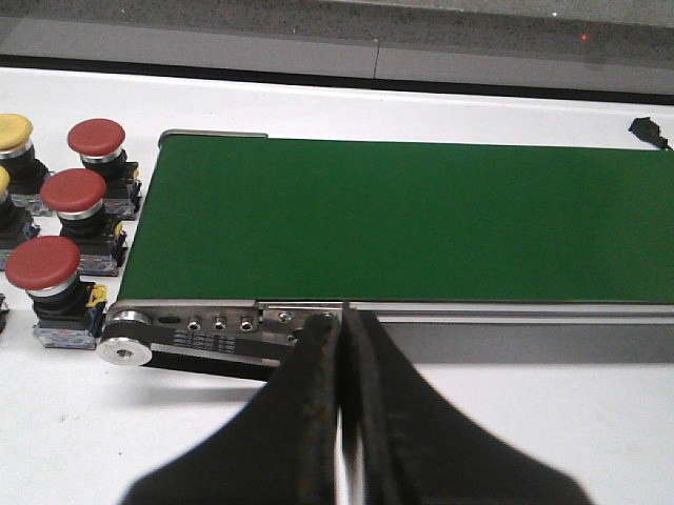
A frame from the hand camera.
**Question:** So how far away from us is point (x=263, y=418) in this picture? Answer in a sentence.
**Answer:** Its depth is about 73 mm.

**Question:** Length of the straight line joining point (x=263, y=418) and point (x=480, y=389)? Tell me briefly.
**Answer:** Around 296 mm, point to point.

**Question:** What distance separates point (x=242, y=198) from the camera? Answer in a sentence.
**Answer:** I'd say 345 mm.

**Question:** Distance to point (x=636, y=58) exceeds distance to point (x=347, y=237) by how much? Tell me briefly.
**Answer:** Just about 232 mm.

**Question:** distance between point (x=65, y=413) and point (x=636, y=58)? Tell me briefly.
**Answer:** Around 619 mm.

**Question:** Which one is farther, camera-wise: point (x=454, y=110) or point (x=65, y=413)? Answer in a sentence.
**Answer:** Point (x=454, y=110) is deeper.

**Question:** Depth to point (x=480, y=389), please. Tell me briefly.
**Answer:** 339 mm from the camera.

